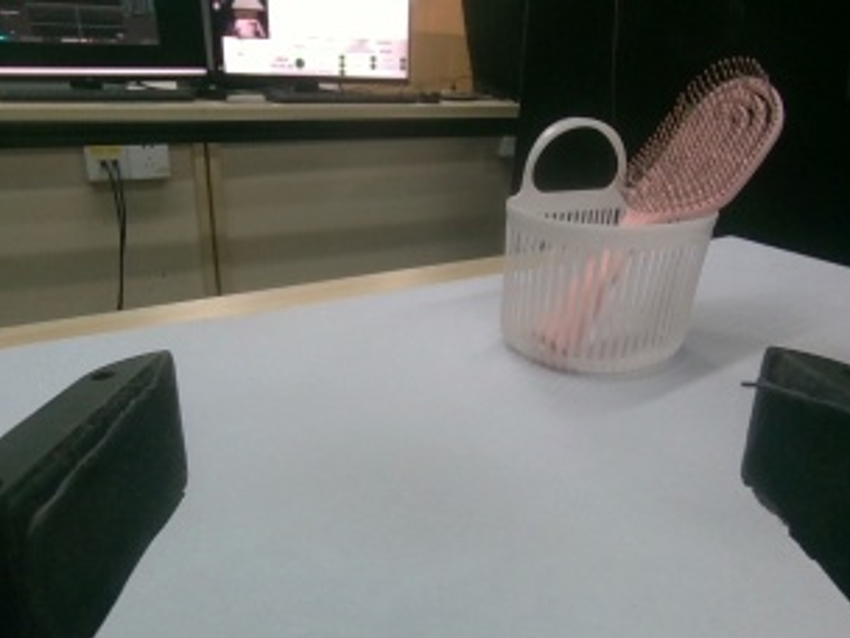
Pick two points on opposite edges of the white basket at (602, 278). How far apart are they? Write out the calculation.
Physical size ≈ 11.6 cm
Opposite edges: (507, 226), (696, 275)
Size in the image = √((696 − 507)² + (275 − 226)²) = 195 px
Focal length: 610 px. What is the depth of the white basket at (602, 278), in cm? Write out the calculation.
Depth = focal length × physical size ÷ size in the image = 610 × 11.6 ÷ 195 = 36.3 cm
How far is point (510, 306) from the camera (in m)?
0.383
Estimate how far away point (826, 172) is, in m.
0.953
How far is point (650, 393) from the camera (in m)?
0.351
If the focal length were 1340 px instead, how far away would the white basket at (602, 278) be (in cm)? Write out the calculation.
Depth = focal length × physical size ÷ size in the image = 1340 × 11.6 ÷ 195 = 79.7 cm
